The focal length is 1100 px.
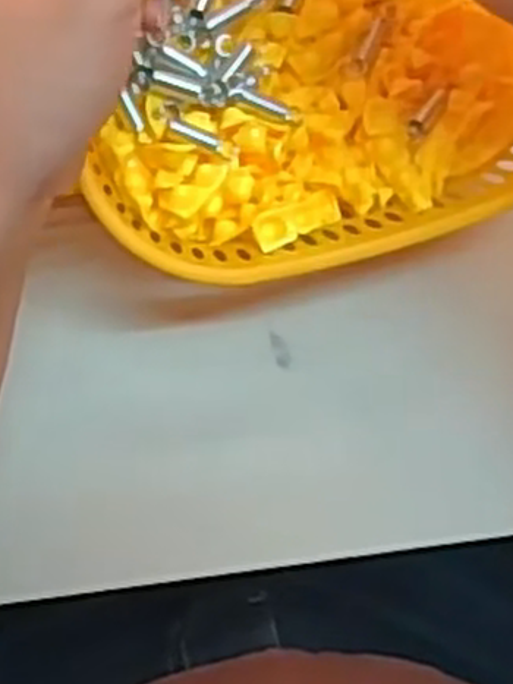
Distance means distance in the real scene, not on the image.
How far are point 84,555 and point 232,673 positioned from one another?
64 millimetres

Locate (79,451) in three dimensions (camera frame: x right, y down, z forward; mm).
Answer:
(-62, 38, 393)

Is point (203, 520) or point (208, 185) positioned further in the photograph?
point (203, 520)

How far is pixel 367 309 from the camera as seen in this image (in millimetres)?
402

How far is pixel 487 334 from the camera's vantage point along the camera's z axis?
1.359 feet

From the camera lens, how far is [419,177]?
352 mm

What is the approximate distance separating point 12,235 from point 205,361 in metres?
0.141

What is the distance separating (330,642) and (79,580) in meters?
0.096

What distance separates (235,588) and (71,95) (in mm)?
233

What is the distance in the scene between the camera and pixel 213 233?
13.59 inches

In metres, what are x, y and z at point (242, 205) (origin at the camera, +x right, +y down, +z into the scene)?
(-0.004, -0.042, 0.336)

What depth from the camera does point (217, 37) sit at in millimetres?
338

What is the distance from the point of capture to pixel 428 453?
42.0 cm

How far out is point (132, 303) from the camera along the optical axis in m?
0.388

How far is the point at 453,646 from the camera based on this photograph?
46.4cm

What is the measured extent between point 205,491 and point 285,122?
141 mm

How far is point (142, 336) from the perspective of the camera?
391 mm

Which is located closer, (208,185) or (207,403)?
(208,185)

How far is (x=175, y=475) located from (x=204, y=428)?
0.020 metres

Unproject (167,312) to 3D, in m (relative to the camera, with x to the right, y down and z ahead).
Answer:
(-0.032, -0.011, 0.391)
